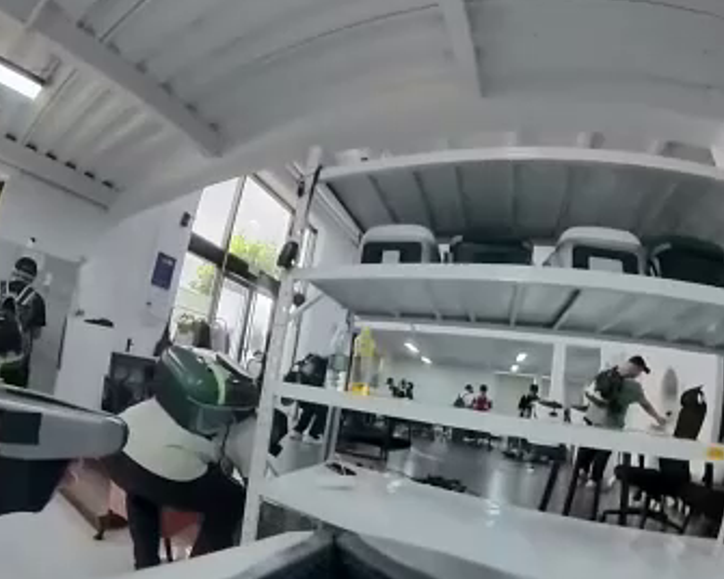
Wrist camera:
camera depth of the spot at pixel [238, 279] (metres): 5.73
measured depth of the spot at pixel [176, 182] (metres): 2.92
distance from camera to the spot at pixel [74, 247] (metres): 3.04
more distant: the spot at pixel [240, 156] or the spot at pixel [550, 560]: spot at pixel [240, 156]
